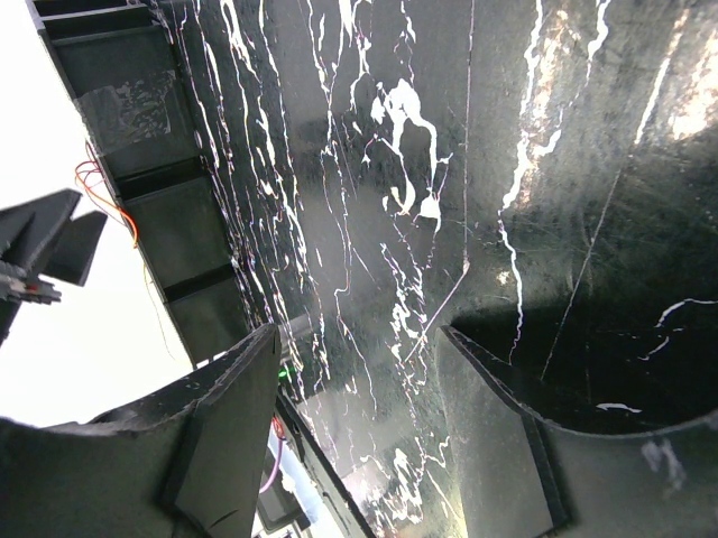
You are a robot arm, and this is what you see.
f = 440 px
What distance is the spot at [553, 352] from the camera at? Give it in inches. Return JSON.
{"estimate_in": 4.3}

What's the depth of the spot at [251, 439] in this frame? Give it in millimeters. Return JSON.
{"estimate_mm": 110}

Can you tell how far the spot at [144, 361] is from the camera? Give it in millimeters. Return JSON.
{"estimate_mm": 847}

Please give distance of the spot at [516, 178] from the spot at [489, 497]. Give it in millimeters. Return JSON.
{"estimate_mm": 68}

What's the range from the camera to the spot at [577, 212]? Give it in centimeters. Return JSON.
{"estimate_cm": 8.8}

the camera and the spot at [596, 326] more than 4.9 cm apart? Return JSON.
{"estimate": true}

